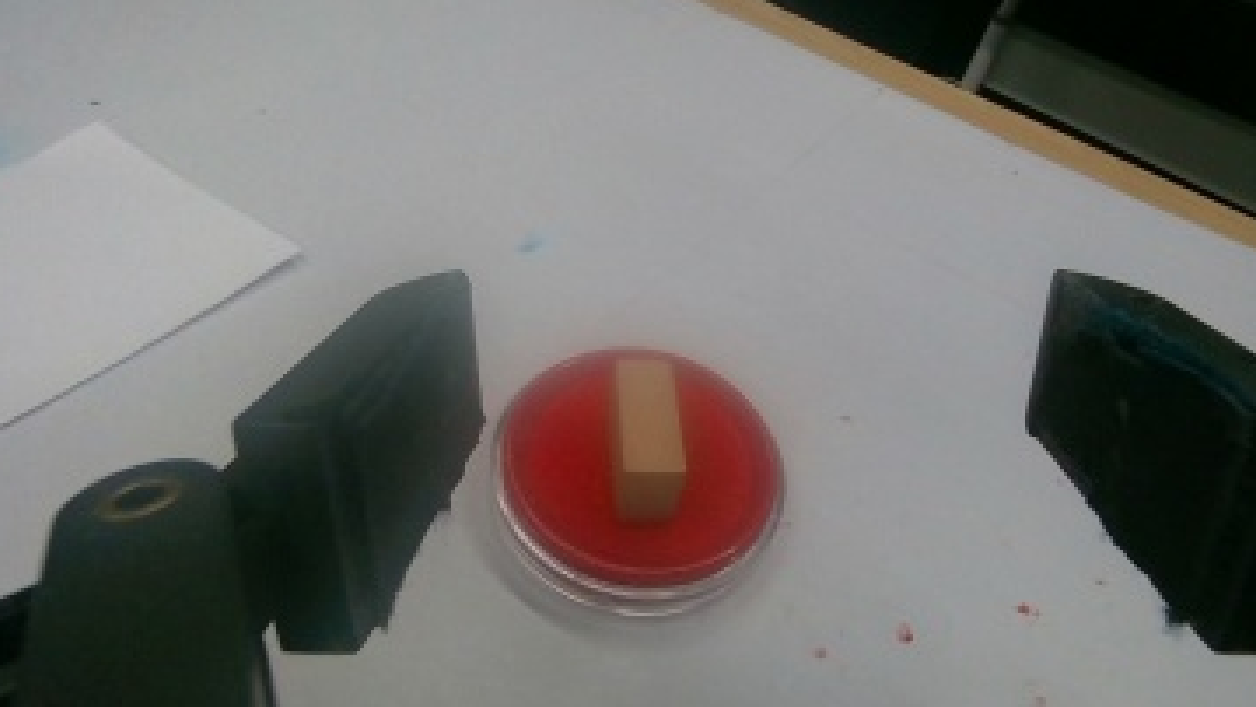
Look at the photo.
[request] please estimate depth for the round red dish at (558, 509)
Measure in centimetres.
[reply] The round red dish at (558, 509) has a depth from the camera of 18.7 cm.
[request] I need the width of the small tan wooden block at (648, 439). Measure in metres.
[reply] The true width of the small tan wooden block at (648, 439) is 0.015 m.
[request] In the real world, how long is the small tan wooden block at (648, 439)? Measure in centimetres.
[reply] The estimate for the length of the small tan wooden block at (648, 439) is 4.0 cm.
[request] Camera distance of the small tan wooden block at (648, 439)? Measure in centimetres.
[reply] Looking through the camera, the small tan wooden block at (648, 439) is about 18.0 cm away.
